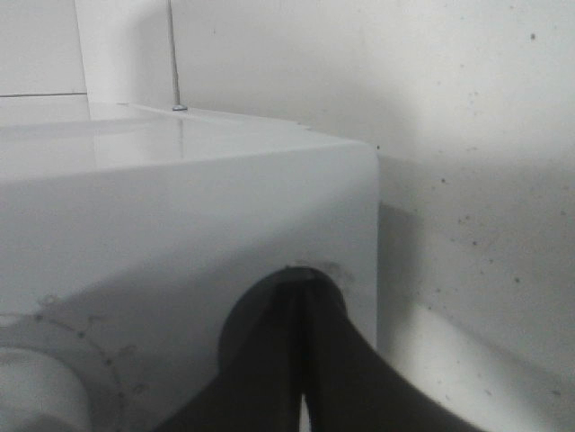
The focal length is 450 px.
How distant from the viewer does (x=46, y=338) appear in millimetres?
83

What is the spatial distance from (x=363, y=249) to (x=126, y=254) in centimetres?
5.8

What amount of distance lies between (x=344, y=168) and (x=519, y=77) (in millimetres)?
43

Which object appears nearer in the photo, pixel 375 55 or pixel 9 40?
pixel 375 55

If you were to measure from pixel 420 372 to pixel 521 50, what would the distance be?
91 mm

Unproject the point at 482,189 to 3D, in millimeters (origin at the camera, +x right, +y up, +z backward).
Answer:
(47, 2, -110)

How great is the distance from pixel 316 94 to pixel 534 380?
0.378ft

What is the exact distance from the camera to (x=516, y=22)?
9.9cm

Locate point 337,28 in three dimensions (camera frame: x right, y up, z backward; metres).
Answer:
(0.017, 0.060, -0.157)

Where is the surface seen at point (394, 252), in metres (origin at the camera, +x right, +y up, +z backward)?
(0.033, -0.016, -0.140)

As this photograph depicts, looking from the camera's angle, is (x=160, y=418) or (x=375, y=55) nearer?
(x=160, y=418)

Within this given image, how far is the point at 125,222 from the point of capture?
8.7 centimetres

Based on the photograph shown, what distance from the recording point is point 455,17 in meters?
0.113

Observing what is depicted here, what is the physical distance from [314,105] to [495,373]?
0.355ft

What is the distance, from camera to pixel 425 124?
12.4cm

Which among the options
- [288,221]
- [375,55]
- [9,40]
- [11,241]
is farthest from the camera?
[9,40]

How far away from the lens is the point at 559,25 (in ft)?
0.299

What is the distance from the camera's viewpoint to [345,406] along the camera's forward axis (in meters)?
0.067

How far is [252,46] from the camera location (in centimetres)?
22.0

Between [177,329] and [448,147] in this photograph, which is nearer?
[177,329]

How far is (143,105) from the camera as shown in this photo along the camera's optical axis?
1.365ft

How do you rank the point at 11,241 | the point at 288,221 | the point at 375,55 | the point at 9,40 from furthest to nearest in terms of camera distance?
the point at 9,40 → the point at 375,55 → the point at 288,221 → the point at 11,241
